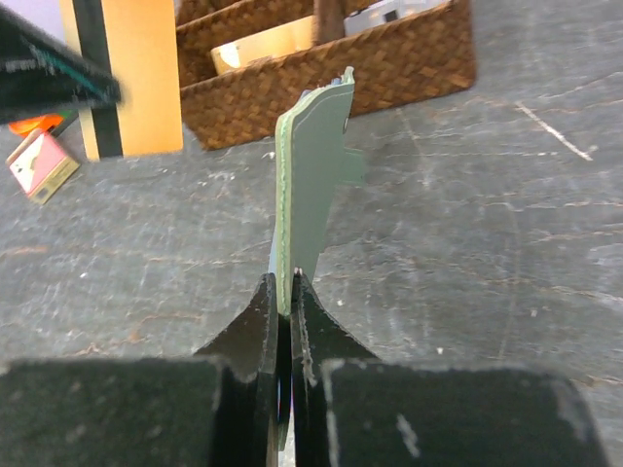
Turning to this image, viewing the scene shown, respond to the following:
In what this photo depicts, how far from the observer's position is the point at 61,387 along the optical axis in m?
0.032

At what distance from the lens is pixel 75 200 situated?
1.522 ft

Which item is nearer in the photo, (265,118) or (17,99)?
(17,99)

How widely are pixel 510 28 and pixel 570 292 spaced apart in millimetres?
227

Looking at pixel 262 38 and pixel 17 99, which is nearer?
pixel 17 99

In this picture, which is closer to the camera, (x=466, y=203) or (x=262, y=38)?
(x=466, y=203)

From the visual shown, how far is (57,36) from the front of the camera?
0.718 metres

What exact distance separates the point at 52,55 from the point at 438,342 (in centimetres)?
25.8

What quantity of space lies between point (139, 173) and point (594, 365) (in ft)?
1.376

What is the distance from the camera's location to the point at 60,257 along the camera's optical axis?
428mm

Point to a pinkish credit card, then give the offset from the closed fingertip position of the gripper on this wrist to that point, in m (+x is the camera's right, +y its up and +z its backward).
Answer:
(41, 163), offset (-0.317, 0.101, -0.340)

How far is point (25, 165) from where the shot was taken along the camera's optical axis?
50.1 centimetres

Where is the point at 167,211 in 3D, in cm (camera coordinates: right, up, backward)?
(-13.9, 2.1, -39.9)

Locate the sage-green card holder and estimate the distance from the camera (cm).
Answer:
(313, 185), 13.6 cm

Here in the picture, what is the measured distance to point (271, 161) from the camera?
378 millimetres

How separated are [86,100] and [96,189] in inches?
11.15

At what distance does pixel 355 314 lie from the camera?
0.939 feet

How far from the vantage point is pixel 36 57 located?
18.7 cm

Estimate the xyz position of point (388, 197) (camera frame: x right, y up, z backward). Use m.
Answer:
(0.058, 0.027, -0.319)
